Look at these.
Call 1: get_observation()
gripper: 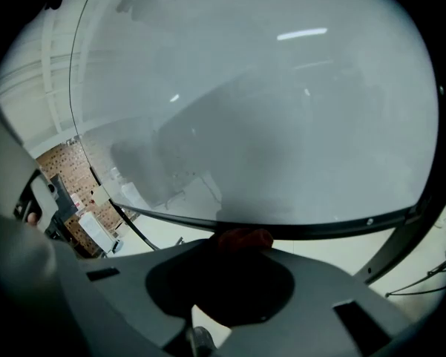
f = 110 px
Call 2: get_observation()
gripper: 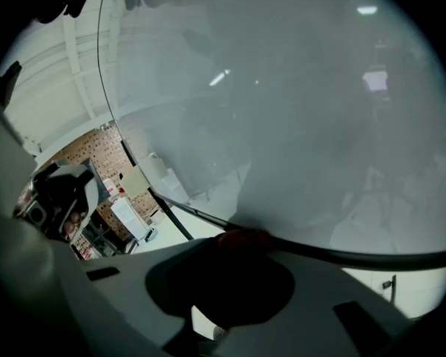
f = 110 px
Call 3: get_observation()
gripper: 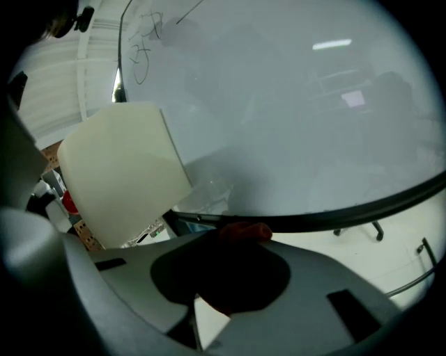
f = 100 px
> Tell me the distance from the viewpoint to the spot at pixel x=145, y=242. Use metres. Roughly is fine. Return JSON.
{"answer_m": 1.3}
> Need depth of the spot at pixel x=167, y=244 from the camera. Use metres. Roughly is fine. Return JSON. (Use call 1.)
{"answer_m": 1.3}
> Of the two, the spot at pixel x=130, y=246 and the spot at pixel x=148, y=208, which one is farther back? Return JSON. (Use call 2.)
{"answer": "spot at pixel x=148, y=208"}
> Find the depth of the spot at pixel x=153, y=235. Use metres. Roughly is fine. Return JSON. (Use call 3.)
{"answer_m": 1.7}
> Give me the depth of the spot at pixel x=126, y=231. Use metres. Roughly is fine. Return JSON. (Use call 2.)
{"answer_m": 1.8}
